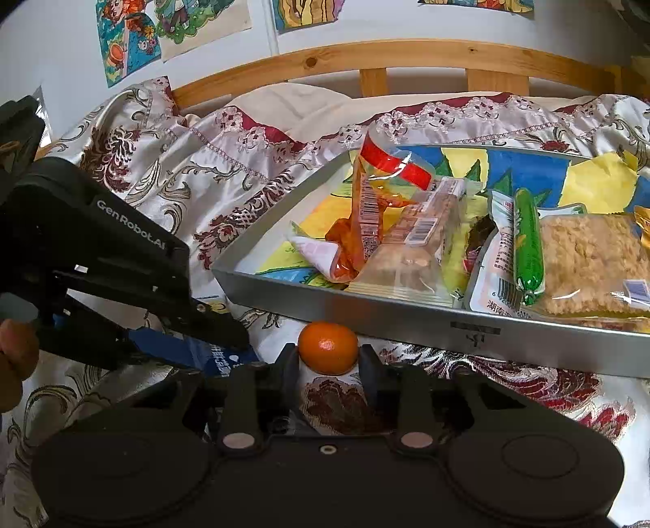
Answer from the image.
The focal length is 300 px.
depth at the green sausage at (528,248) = 13.7 centimetres
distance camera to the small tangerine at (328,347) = 13.6 centimetres
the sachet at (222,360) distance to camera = 15.9 centimetres
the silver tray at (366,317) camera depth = 15.5 centimetres
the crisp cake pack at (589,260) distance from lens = 12.4 centimetres
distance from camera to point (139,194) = 35.1 centimetres
